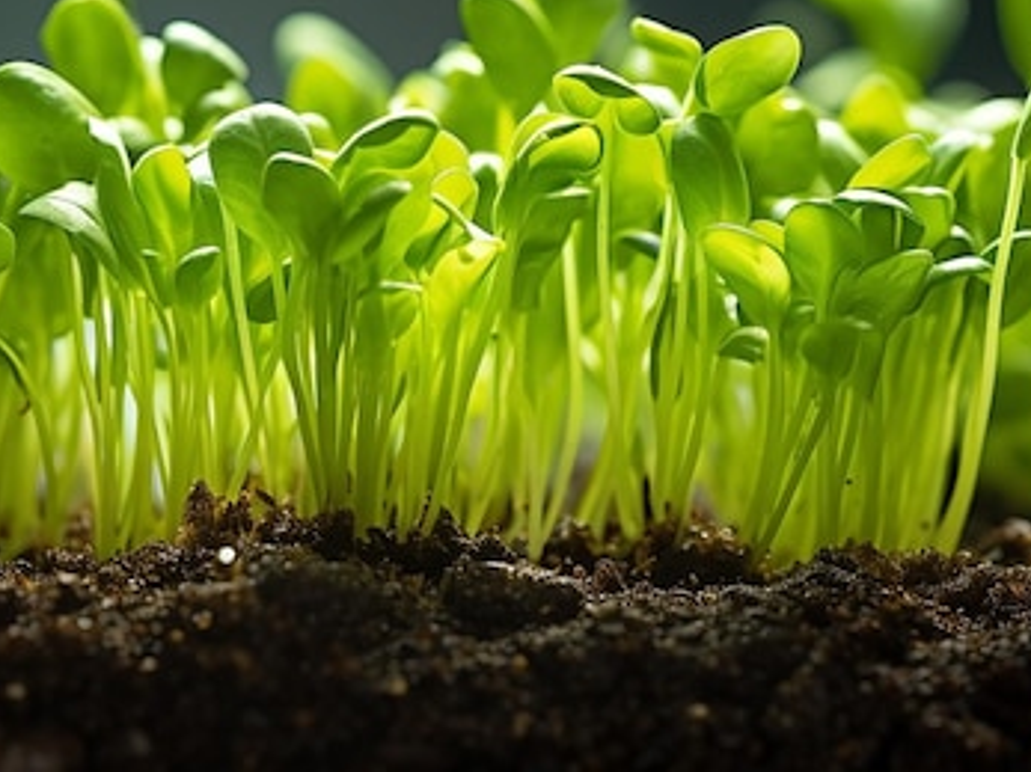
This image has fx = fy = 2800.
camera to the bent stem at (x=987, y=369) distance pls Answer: 27.3 centimetres
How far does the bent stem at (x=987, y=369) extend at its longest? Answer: 4.0 centimetres
